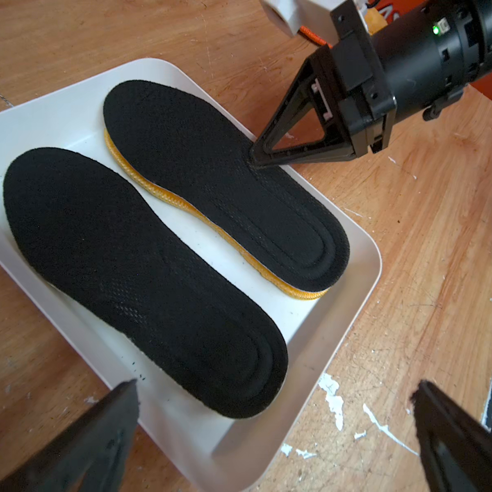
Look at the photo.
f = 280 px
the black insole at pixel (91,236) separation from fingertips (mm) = 159
